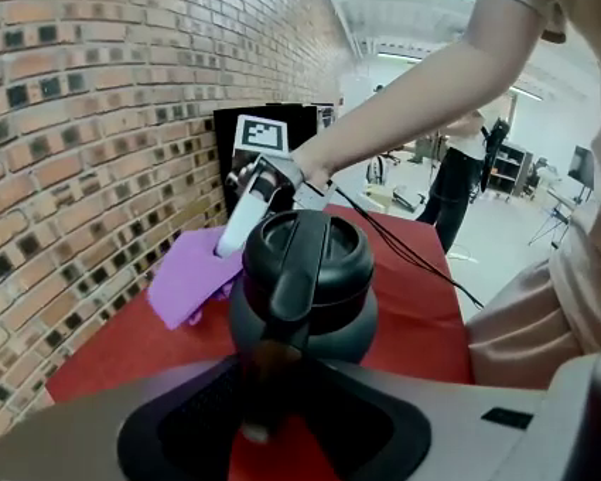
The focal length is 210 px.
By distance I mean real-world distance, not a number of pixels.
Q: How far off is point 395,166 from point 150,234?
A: 485.6 centimeters
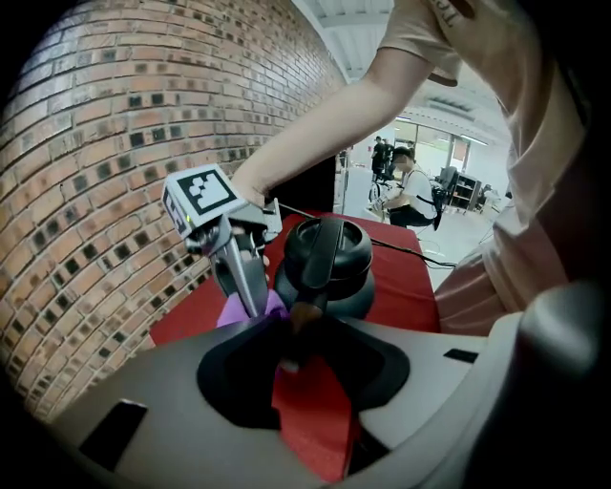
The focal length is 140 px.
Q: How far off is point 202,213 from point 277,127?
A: 96.8 centimeters
